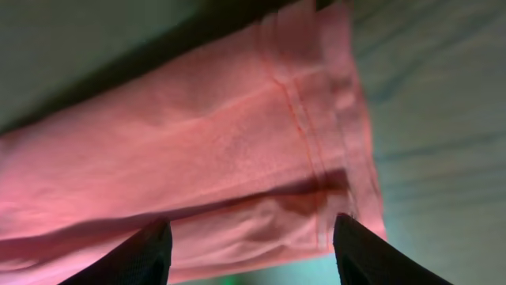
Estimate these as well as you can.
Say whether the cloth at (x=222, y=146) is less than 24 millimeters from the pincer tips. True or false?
False

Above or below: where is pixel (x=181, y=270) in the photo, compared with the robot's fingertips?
Below

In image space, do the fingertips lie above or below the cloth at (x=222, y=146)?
Below

